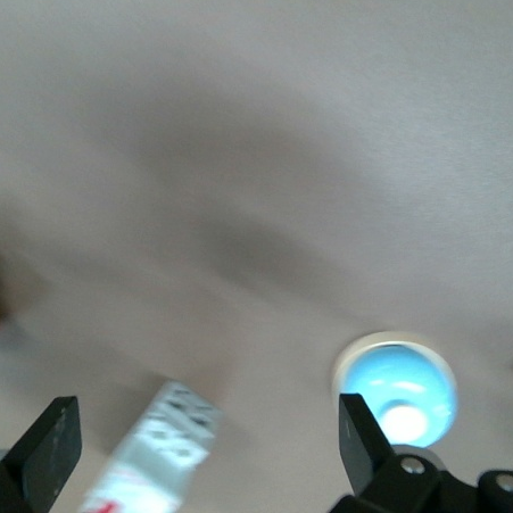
1. pointing line of jaws within 50 millimetres of the breaker at (155, 446)
A: Yes B: No
B
2. From where this photo was taken, how far away is the breaker at (155, 446)?
A: 487 millimetres B: 246 millimetres
B
